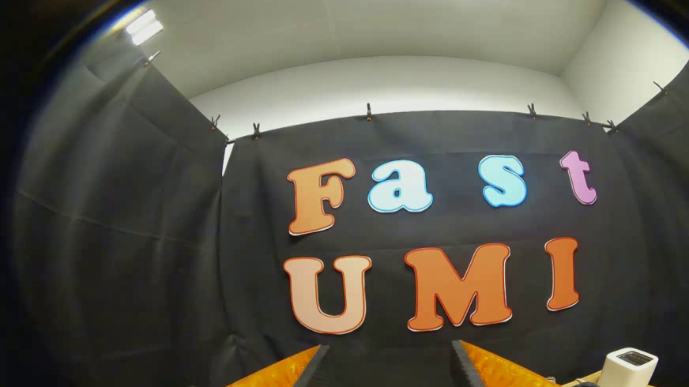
The real-world distance between the point at <378, 193> and the point at <302, 267> is approximately 429 mm.
The depth of the point at <303, 296> is 848 mm.
The camera depth at the point at <473, 118> is 1027 mm.
